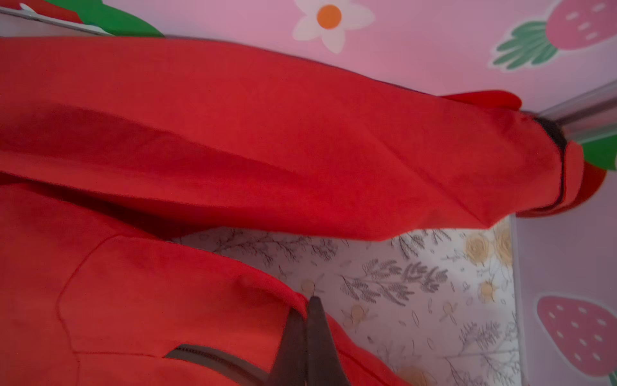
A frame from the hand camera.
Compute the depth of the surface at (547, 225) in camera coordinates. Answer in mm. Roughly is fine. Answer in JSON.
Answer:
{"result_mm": 251}
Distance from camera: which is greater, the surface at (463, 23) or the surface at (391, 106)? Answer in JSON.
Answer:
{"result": "surface at (391, 106)"}
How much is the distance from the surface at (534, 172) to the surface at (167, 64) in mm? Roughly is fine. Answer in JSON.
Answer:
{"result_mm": 338}
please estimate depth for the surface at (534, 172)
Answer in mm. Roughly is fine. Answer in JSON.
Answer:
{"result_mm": 205}
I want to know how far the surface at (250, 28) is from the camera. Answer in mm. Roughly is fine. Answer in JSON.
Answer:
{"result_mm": 176}
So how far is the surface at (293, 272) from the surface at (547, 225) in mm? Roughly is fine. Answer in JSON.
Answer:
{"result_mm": 301}
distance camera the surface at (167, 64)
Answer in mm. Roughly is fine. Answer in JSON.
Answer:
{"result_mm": 171}
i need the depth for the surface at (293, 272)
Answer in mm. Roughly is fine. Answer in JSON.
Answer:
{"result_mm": 179}
